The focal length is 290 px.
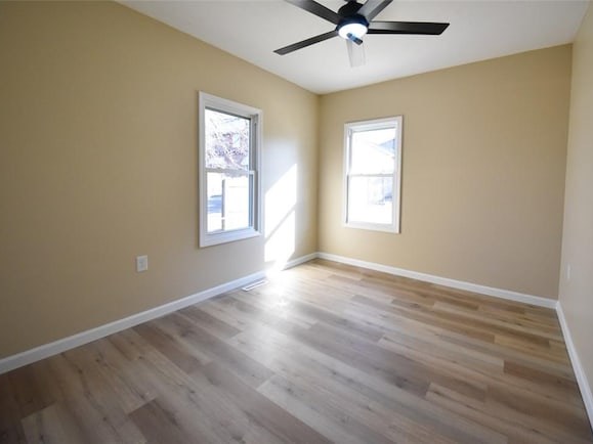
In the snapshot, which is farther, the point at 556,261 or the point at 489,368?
the point at 556,261

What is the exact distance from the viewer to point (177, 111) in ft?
8.90

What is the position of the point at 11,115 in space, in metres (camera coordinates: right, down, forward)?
(-1.76, -0.67, 1.86)

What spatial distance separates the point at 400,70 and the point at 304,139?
5.01 ft

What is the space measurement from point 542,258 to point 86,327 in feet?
13.7

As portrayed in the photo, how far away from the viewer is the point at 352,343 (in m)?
2.24

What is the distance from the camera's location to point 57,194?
6.80 ft

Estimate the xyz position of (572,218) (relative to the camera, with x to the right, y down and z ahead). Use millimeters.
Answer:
(2332, -32, 2416)

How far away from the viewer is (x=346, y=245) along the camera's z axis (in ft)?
14.5

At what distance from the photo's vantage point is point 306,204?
448 centimetres

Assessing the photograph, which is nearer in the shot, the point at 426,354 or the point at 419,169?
the point at 426,354

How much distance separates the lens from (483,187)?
10.4 feet

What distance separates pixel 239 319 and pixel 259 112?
2.34 meters

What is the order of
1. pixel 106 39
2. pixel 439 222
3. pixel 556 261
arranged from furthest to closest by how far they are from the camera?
1. pixel 439 222
2. pixel 556 261
3. pixel 106 39

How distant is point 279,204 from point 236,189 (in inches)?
28.8

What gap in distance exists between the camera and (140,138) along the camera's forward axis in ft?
8.14

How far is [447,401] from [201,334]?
179 centimetres

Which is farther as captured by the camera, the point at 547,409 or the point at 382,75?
the point at 382,75

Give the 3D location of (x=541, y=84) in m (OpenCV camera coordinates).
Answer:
(2.40, -1.35, 2.81)

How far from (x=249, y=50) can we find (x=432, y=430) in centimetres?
345

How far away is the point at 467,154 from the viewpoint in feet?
10.7

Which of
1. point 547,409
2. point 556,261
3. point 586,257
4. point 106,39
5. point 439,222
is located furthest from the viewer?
point 439,222

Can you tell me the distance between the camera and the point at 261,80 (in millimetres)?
3514
